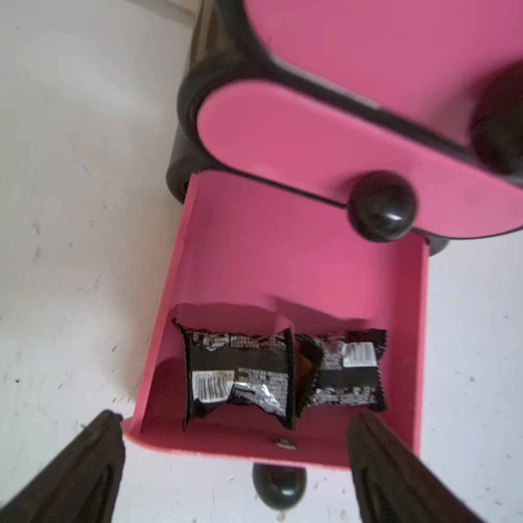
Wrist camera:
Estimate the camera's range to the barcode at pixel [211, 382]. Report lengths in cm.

The barcode at pixel [211, 382] sits about 15.3 cm away.

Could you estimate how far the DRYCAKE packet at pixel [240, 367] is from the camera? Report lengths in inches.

It's 6.2 in away.

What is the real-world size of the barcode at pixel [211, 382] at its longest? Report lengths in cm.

It comes to about 2.1 cm.

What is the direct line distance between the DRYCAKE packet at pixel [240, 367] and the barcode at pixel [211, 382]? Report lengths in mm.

About 17 mm.

